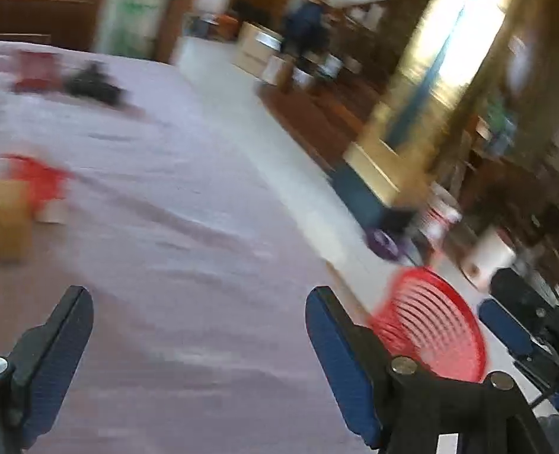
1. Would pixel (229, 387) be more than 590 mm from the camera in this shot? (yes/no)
no
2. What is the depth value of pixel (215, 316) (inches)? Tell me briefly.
In camera coordinates, pixel (215, 316) has a depth of 13.5 in.
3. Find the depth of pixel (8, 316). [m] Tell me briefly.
Pixel (8, 316) lies at roughly 0.235 m from the camera.
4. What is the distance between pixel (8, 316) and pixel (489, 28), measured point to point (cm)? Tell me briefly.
From pixel (8, 316) to pixel (489, 28) it is 211.6 cm.
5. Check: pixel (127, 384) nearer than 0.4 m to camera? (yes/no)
yes
